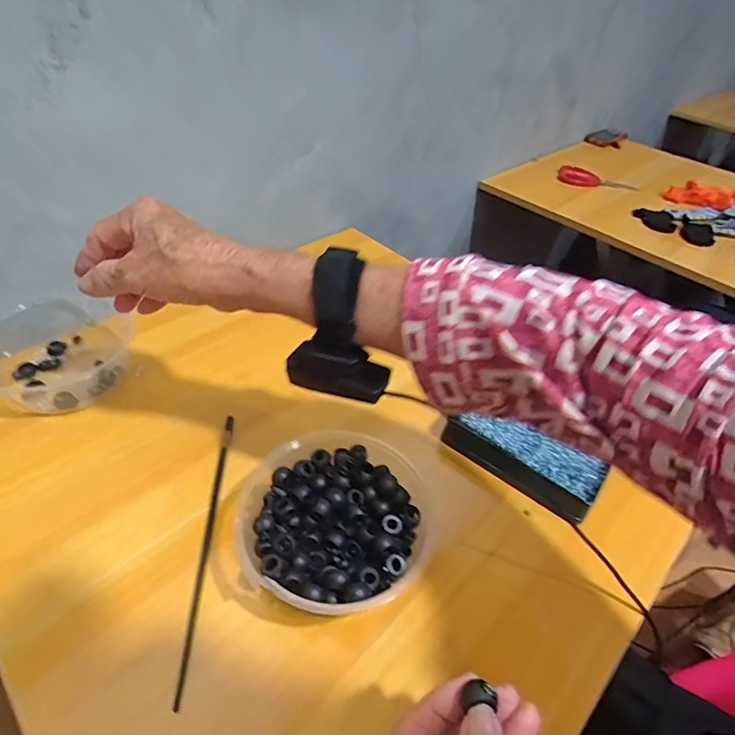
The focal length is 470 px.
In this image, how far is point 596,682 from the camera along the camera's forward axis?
0.32 meters

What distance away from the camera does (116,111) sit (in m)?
0.45

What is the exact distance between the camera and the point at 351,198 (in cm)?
74.1

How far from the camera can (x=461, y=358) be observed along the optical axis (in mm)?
271

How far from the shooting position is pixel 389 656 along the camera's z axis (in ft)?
1.08

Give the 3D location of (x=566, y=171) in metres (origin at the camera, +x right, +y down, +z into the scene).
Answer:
(0.443, -0.437, 1.045)

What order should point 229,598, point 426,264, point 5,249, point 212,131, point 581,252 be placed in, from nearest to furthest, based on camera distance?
point 426,264 → point 229,598 → point 5,249 → point 212,131 → point 581,252

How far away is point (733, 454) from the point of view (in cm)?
19.2

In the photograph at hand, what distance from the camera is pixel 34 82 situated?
1.316ft

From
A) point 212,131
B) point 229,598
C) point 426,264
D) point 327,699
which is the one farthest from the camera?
point 212,131

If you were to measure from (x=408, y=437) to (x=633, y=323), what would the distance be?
0.869ft

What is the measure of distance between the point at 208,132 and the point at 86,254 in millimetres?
272

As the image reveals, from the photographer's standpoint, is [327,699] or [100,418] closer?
[327,699]

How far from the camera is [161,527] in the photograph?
1.253ft

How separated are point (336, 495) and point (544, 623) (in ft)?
0.60

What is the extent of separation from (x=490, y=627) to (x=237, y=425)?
0.919 ft

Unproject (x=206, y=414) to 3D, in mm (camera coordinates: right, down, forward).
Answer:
(-158, 46, 464)

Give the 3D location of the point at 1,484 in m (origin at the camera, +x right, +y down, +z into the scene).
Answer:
(-0.310, 0.099, 0.398)

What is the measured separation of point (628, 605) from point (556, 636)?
0.225 ft

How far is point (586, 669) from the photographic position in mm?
331

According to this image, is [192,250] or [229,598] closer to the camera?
[192,250]

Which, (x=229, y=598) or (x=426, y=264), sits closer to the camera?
(x=426, y=264)

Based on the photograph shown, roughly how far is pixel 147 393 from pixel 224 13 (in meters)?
0.40
